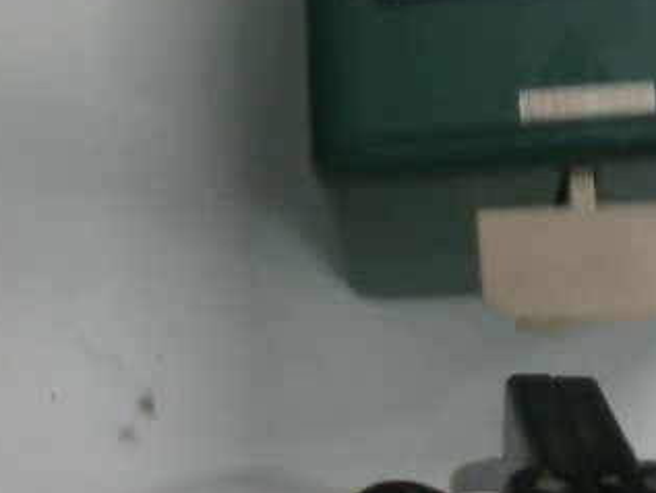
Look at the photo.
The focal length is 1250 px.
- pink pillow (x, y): not in frame
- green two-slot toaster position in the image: (568, 13)
